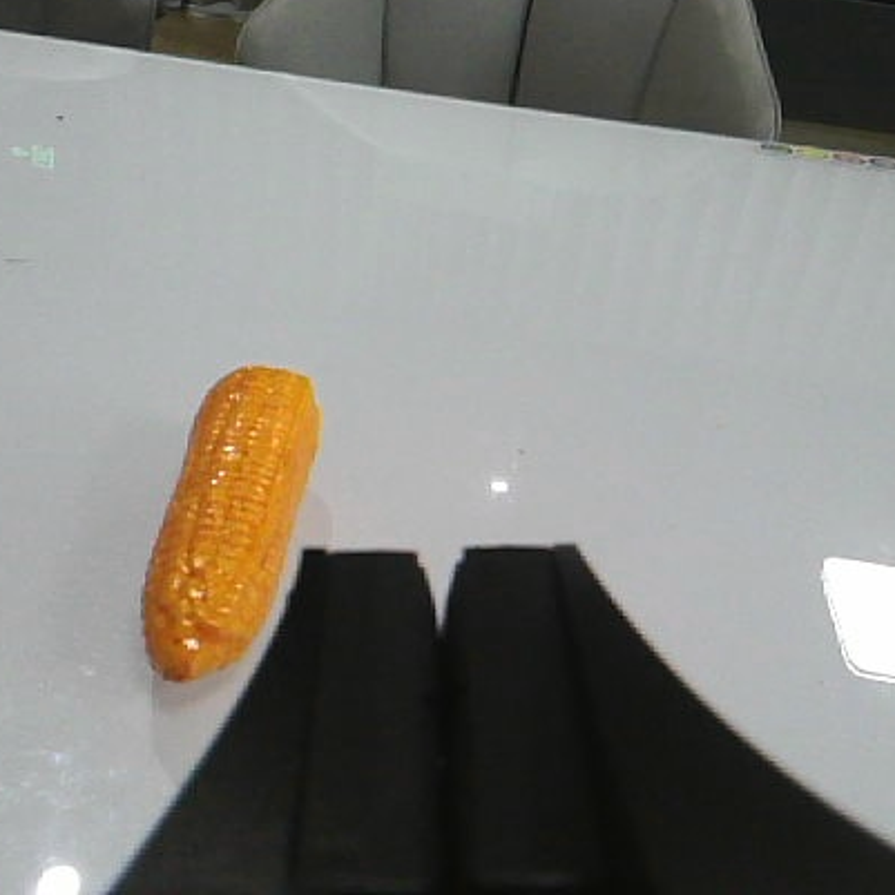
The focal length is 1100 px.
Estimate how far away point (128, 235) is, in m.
0.594
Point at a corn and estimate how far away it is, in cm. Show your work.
Location: (215, 570)
Edge pixels: (167, 507), (286, 540)
Span in pixels = sqrt((286 - 167)^2 + (540 - 507)^2) = 123 px
Real span ≈ 3.8 cm
Depth = focal length * real span / span in pixels = 1100 * 3.8 / 123 = 34.0 cm
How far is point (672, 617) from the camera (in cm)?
37.6
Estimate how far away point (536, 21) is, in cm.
104.3
